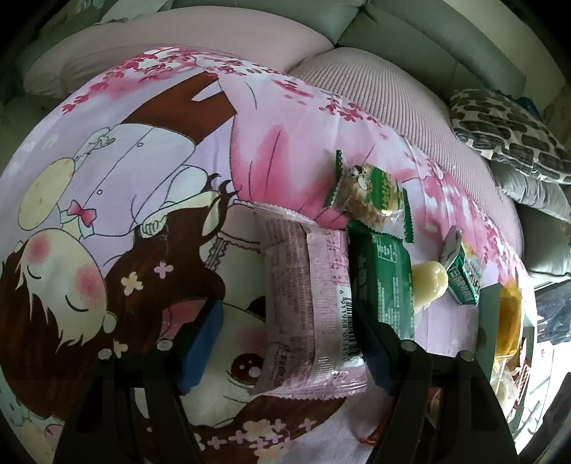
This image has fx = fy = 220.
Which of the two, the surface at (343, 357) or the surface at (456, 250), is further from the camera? surface at (456, 250)
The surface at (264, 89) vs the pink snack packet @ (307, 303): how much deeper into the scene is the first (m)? 0.092
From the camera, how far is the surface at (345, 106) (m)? 0.223
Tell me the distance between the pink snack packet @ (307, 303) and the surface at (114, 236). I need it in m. 0.116
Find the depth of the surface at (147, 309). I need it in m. 0.100
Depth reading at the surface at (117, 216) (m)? 0.104
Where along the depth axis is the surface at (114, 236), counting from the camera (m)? 0.101
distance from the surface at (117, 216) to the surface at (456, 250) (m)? 0.261
